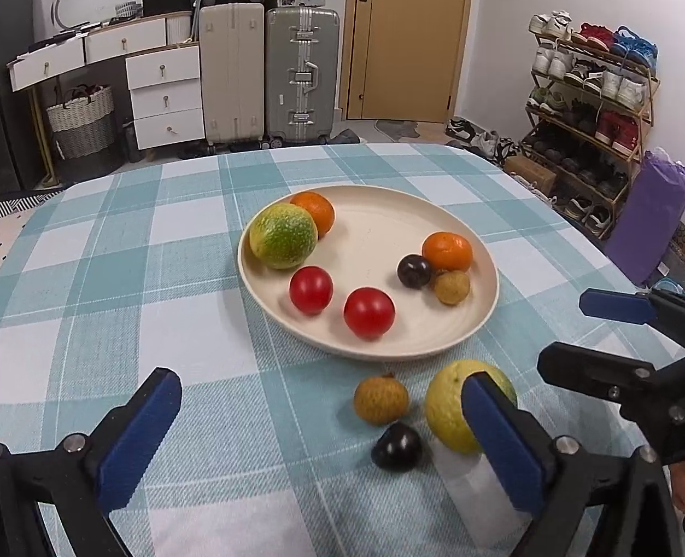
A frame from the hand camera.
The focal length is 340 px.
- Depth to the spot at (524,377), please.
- 23.4 cm
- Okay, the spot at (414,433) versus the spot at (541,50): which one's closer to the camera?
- The spot at (414,433)
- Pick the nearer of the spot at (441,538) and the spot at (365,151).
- The spot at (441,538)
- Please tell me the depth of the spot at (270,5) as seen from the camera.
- 137.9 cm
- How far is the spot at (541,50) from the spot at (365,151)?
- 184.3 cm
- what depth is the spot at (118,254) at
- 30.6 cm
